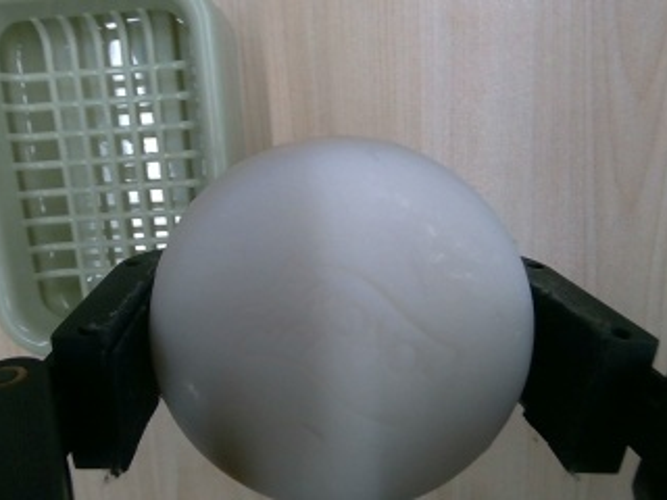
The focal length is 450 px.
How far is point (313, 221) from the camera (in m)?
0.07
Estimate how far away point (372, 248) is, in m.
0.07
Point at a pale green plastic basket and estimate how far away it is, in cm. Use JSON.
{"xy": [94, 86], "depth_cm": 15.3}
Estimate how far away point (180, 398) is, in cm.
7.4
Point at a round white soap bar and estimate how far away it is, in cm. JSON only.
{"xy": [340, 321], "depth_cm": 6.6}
